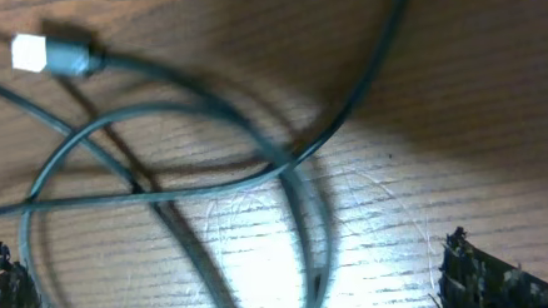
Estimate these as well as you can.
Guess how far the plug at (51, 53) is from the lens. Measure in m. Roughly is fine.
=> 0.15 metres
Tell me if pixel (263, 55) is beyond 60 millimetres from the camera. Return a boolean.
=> true
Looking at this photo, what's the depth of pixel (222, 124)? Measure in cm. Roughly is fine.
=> 15 centimetres
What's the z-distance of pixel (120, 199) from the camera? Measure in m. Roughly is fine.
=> 0.16 metres
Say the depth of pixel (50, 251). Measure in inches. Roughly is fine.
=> 7 inches
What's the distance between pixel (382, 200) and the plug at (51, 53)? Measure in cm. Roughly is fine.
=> 14 centimetres
